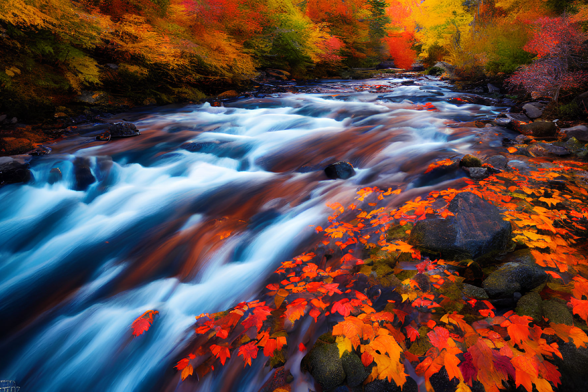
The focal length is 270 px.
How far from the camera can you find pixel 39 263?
4117 mm

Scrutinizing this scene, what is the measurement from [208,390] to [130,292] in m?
1.87

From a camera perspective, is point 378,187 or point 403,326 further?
point 378,187

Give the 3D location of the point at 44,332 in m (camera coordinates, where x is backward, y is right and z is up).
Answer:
(-3.13, -2.88, -1.58)

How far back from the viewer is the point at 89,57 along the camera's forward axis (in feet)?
29.2

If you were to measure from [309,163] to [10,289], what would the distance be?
5503 millimetres

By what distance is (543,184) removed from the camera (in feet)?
14.2

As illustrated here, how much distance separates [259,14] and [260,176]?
12.8 meters

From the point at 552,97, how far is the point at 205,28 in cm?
1263

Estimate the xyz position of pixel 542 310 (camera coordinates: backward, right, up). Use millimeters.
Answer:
(-2359, 2163, -1002)

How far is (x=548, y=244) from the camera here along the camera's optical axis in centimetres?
316

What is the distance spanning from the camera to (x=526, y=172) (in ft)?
15.6

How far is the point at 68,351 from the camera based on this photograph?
296 cm

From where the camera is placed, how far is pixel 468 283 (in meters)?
2.80

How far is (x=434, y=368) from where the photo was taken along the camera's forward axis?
2145 millimetres

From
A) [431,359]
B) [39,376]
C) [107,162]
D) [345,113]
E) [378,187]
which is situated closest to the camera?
[431,359]

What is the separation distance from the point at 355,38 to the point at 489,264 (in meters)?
26.5

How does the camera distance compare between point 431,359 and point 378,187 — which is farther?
point 378,187

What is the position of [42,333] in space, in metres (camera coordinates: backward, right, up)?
(-3.12, -2.90, -1.58)

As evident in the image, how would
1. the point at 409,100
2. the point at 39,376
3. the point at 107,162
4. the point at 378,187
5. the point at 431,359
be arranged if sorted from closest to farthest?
the point at 431,359, the point at 39,376, the point at 378,187, the point at 107,162, the point at 409,100

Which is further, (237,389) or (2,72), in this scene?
(2,72)

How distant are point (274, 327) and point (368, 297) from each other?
1.02 meters

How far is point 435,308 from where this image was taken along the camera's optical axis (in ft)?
8.50
